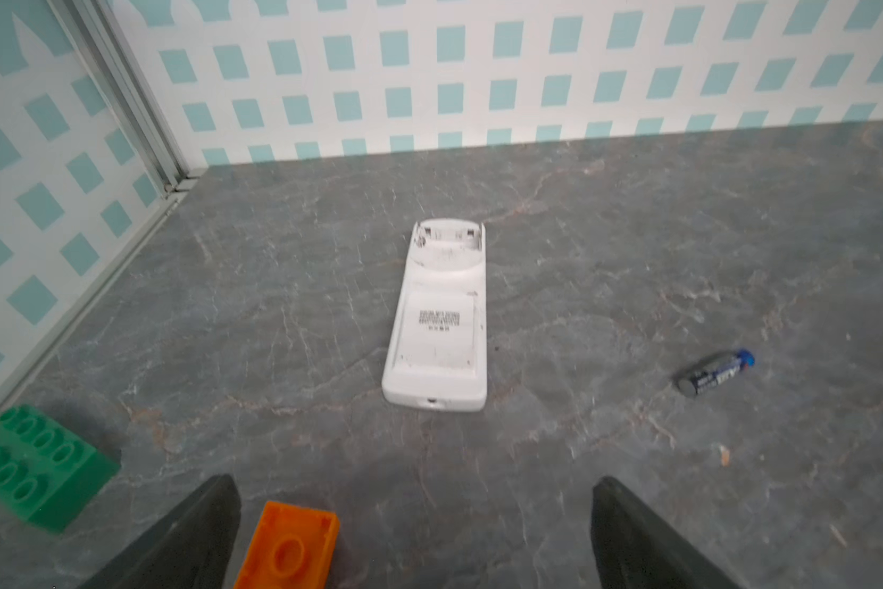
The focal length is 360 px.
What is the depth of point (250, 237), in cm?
31.5
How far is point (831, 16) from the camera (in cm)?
36.2
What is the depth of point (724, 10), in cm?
35.9
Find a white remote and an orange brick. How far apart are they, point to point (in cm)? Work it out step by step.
White remote: at (436, 363), depth ≈ 19.1 cm
Orange brick: at (284, 571), depth ≈ 13.6 cm
Difference across the image ≈ 9.0 cm
Depth difference = 19.1 - 13.6 = 5.5 cm
Total distance = √(difference across the image² + depth difference²) = √(9.0² + 5.5²) = 10.5 cm
